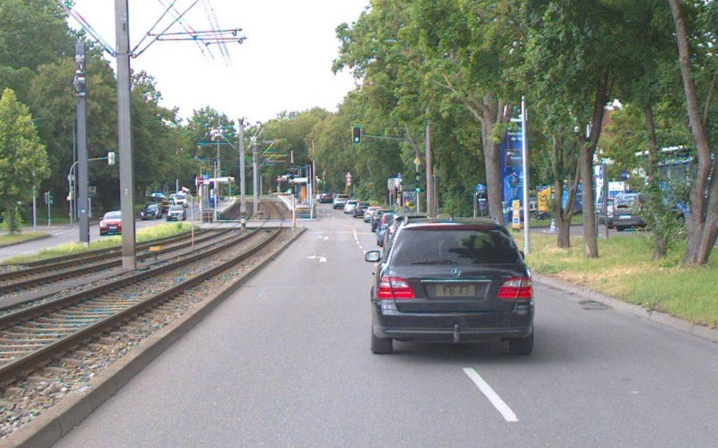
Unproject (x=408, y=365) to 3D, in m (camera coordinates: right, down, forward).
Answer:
(0.51, 1.40, 11.99)

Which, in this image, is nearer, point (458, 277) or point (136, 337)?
point (458, 277)

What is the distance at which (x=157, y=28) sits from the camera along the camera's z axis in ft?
99.8

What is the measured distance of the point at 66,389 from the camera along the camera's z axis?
9.35 metres

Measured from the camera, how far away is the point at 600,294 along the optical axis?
20.3 m

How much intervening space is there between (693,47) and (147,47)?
1450 cm

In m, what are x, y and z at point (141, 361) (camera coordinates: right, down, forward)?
(-2.10, 1.27, 11.30)

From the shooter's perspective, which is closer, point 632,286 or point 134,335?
point 134,335

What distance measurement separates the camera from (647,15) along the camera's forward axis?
22957 mm

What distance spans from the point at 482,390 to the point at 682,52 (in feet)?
55.0

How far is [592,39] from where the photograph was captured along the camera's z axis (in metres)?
22.8

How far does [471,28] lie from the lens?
27122mm

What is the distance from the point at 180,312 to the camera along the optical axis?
16903 millimetres

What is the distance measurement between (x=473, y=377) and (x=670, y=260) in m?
12.9

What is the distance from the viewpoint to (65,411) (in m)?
8.28

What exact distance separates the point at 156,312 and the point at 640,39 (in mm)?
11522

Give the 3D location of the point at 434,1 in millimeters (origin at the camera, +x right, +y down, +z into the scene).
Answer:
(1803, -5077, 27728)

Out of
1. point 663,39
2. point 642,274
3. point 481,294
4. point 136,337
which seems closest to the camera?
point 481,294

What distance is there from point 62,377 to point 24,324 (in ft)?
18.4

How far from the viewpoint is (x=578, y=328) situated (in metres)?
15.7

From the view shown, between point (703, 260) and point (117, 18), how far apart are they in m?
16.9

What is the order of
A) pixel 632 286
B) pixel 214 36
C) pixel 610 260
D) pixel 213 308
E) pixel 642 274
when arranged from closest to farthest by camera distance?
1. pixel 213 308
2. pixel 632 286
3. pixel 642 274
4. pixel 610 260
5. pixel 214 36

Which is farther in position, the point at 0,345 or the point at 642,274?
the point at 642,274
